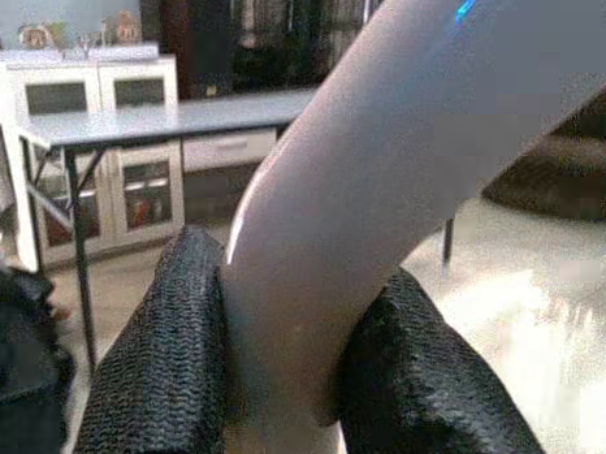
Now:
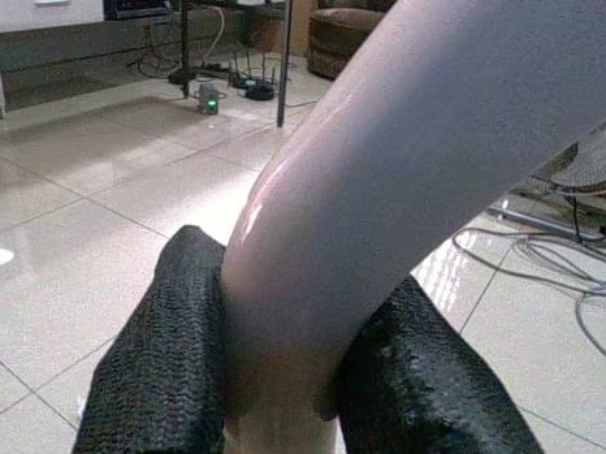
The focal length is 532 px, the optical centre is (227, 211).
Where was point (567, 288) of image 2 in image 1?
out of view
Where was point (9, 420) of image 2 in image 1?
out of view
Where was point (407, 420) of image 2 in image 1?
on the gripper
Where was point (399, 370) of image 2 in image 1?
on the gripper
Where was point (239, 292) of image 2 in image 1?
on the gripper
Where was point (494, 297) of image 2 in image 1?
out of view
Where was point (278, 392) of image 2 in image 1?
on the gripper
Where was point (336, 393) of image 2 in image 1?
on the gripper
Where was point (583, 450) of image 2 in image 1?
out of view
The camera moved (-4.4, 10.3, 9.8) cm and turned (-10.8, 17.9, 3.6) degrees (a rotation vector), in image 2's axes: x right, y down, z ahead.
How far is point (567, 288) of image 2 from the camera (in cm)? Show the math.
Same point in image 1: out of view, so can't triangulate
Depth ≈ 121.5 cm
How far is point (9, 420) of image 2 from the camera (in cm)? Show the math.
Same point in image 1: out of view, so can't triangulate
Depth ≈ 84.8 cm
